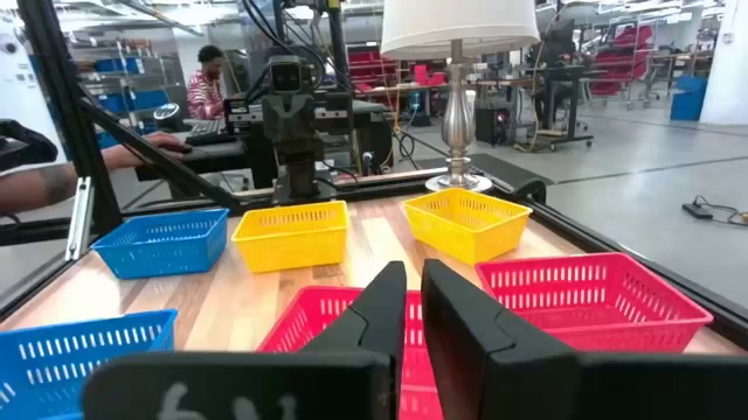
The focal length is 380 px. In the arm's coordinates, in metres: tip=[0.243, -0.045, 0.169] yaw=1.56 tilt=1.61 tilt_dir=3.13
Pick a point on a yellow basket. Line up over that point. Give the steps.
Yellow basket: at (289, 237)
Spot straight below the gripper: below the image
Offset right in the image: about -0.141 m
Offset up in the image: about 0.364 m
Image right, in the arm's axes = (cos(yaw), sin(yaw)) = (cos(1.56), sin(1.56)) = (0.011, 1.000)
Image up, in the arm's axes = (-sin(yaw), cos(yaw)) = (-1.000, 0.011)
Move = offset right * image right + offset up * image up = -0.141 * (0.011, 1.000) + 0.364 * (-1.000, 0.011) = (-0.366, -0.137) m
New position = tip + move = (0.243, -0.045) + (-0.366, -0.137) = (-0.123, -0.182) m
Length of the move = sqrt((-0.366)^2 + (-0.137)^2) = 0.391 m
Lined up already (within 0.02 m)? 0.391 >= 0.02, so no
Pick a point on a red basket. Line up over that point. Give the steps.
Red basket: at (590, 298)
Spot straight below the gripper: below the image
Offset right in the image: about 0.189 m
Offset up in the image: about 0.239 m
Image right, in the arm's axes = (cos(yaw), sin(yaw)) = (cos(1.56), sin(1.56)) = (0.011, 1.000)
Image up, in the arm's axes = (-sin(yaw), cos(yaw)) = (-1.000, 0.011)
Move = offset right * image right + offset up * image up = 0.189 * (0.011, 1.000) + 0.239 * (-1.000, 0.011) = (-0.237, 0.192) m
New position = tip + move = (0.243, -0.045) + (-0.237, 0.192) = (0.006, 0.147) m
Length of the move = sqrt((-0.237)^2 + 0.192^2) = 0.305 m
Lined up already (within 0.02 m)? 0.305 >= 0.02, so no
